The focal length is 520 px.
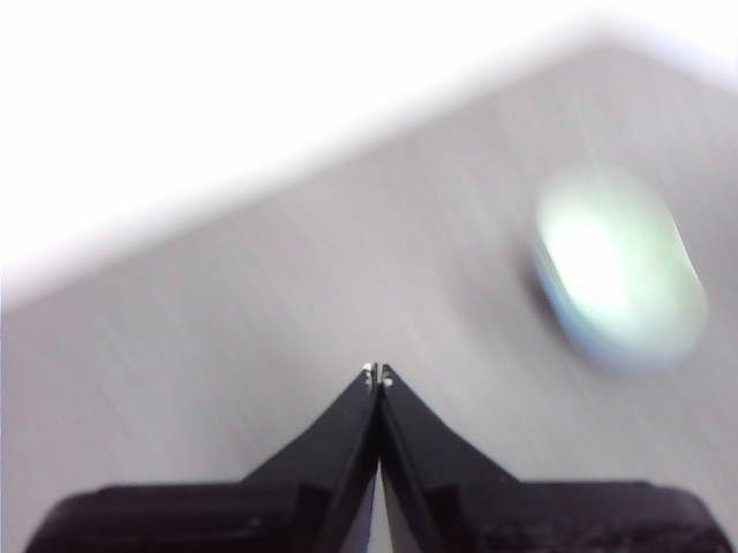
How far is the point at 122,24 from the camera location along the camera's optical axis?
60.2cm

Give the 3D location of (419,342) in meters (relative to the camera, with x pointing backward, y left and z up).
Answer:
(-0.604, -0.048, -0.076)

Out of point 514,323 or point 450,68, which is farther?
point 450,68

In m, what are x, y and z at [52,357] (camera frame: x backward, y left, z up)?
(-0.635, 0.392, -0.097)

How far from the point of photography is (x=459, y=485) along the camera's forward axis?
0.061 m

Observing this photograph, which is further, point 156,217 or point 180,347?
point 156,217

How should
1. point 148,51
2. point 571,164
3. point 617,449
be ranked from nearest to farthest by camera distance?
1. point 617,449
2. point 148,51
3. point 571,164

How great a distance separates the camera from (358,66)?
78.9cm

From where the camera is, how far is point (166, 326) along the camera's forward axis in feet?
2.147

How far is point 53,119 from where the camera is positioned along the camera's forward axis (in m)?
0.612

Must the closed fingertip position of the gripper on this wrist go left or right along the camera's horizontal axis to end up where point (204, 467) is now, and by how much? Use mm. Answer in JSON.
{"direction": "left", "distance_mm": 170}

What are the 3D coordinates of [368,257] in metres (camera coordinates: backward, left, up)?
(-0.710, 0.012, 0.027)

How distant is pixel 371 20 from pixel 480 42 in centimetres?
22.6

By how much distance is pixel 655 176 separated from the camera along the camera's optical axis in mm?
775

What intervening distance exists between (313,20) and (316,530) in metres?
0.755

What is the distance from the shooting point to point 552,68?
3.208ft

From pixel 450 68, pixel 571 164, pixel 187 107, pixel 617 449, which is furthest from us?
pixel 450 68

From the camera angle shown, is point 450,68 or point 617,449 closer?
point 617,449

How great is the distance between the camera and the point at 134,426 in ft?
1.825

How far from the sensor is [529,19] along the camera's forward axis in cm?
91.8

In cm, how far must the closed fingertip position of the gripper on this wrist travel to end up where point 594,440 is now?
44.2

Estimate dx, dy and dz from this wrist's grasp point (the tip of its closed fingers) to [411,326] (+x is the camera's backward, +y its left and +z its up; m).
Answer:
(-0.489, -0.040, -0.032)

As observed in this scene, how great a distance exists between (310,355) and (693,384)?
1.326 ft

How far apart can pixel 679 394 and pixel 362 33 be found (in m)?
0.619

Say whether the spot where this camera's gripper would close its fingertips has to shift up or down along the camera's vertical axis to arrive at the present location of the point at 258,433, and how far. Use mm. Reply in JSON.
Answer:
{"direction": "down", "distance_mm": 134}

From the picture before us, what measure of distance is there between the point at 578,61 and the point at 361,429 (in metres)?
1.064

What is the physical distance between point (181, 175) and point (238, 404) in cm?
35.0
